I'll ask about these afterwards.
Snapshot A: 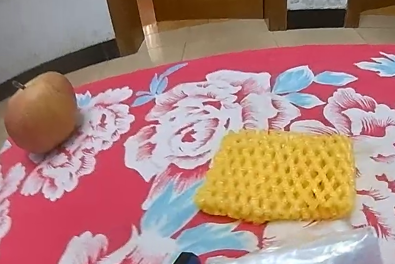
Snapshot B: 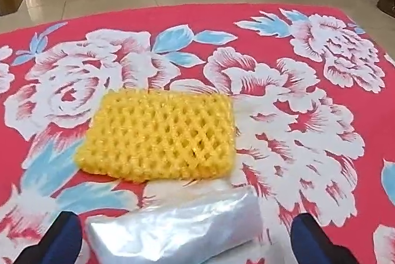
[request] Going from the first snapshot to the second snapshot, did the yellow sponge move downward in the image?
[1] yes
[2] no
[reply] [2] no
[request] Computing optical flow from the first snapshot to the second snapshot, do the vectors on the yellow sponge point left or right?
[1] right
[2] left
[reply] [2] left
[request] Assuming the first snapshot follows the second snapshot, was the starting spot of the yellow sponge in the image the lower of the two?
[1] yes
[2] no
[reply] [2] no
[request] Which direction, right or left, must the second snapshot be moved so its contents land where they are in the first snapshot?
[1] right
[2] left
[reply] [1] right
